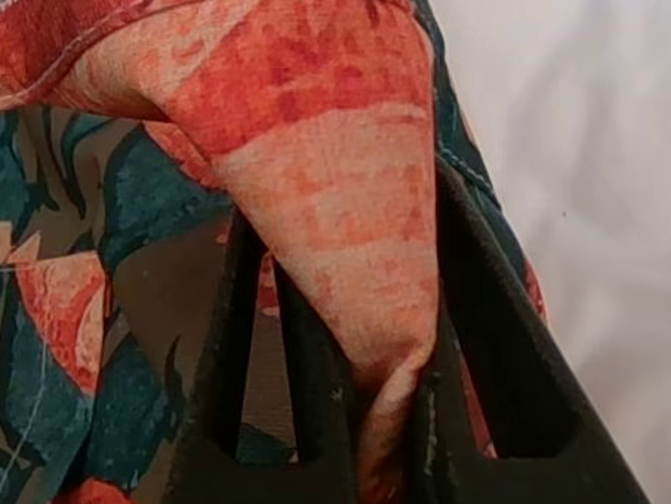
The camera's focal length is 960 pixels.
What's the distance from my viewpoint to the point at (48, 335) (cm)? Approximately 22.1cm.
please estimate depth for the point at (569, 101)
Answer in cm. The depth is 26.6cm.
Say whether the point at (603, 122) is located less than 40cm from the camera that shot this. yes
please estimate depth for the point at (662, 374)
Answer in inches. It's roughly 9.5in from the lens.
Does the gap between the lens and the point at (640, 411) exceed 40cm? no
